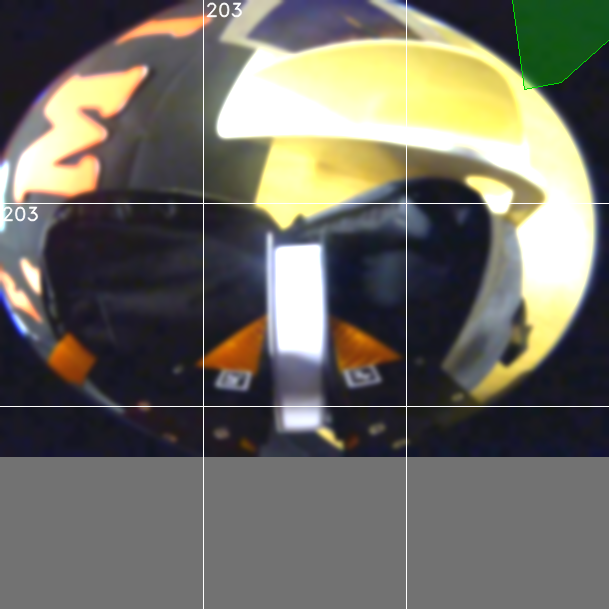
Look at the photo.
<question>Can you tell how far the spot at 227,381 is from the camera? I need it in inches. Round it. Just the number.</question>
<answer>2</answer>
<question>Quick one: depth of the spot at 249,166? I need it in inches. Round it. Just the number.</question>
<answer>17</answer>
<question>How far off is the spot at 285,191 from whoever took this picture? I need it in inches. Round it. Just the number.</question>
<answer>16</answer>
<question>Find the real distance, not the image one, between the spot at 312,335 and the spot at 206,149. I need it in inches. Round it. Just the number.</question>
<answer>16</answer>
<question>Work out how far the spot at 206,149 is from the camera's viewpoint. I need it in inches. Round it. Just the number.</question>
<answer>14</answer>
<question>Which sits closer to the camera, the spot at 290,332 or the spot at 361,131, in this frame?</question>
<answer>spot at 361,131</answer>
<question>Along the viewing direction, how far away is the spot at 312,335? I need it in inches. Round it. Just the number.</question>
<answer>4</answer>
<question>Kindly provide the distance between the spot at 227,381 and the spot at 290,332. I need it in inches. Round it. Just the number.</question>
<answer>2</answer>
